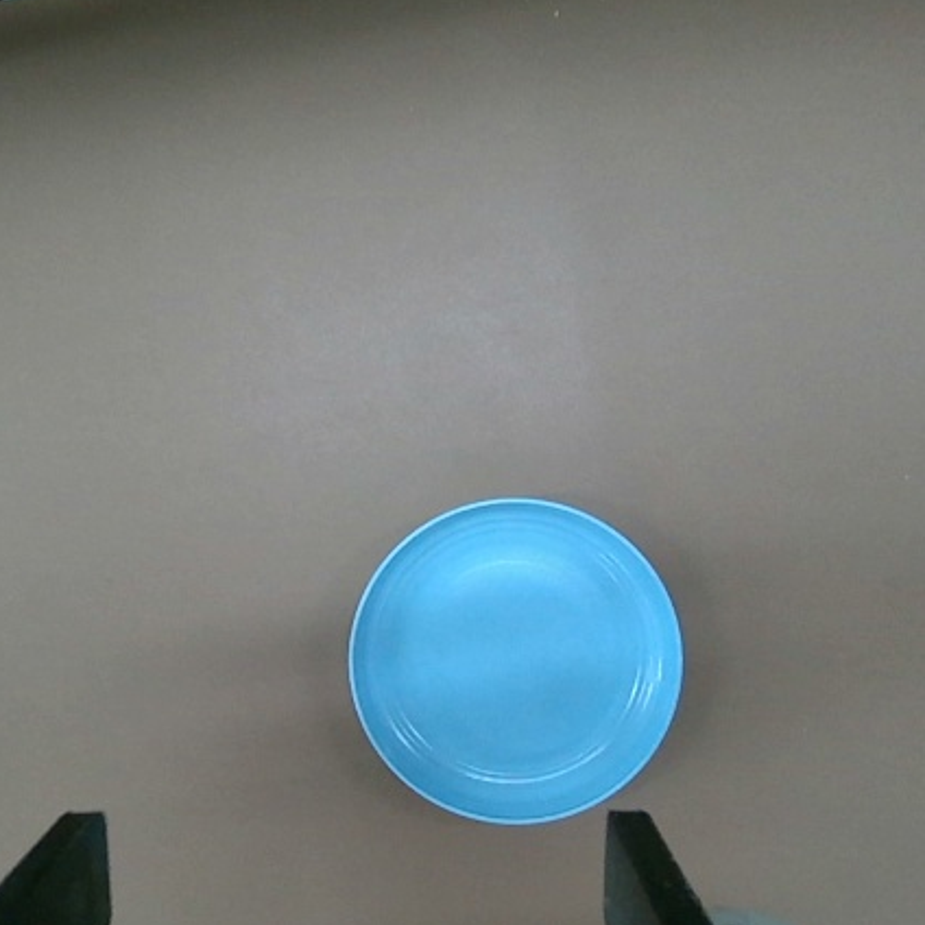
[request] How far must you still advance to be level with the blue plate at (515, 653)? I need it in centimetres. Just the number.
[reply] 35.3
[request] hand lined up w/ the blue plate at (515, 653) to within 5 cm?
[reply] No
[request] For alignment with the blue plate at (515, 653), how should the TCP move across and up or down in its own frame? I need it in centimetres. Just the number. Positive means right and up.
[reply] [7.3, -5.6]
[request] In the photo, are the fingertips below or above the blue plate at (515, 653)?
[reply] Below
